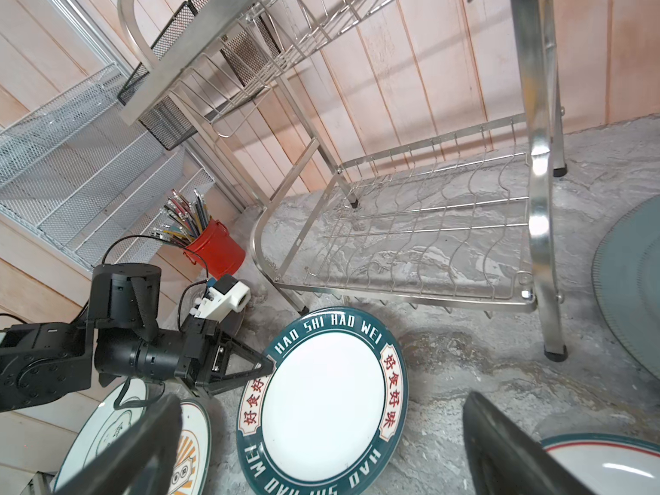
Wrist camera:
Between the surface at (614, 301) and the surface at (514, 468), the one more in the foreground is the surface at (514, 468).
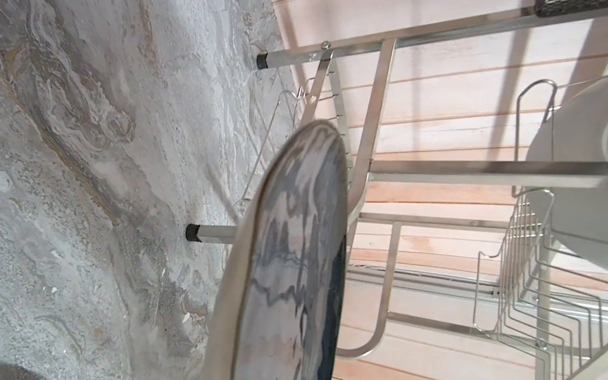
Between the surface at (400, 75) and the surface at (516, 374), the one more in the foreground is the surface at (400, 75).
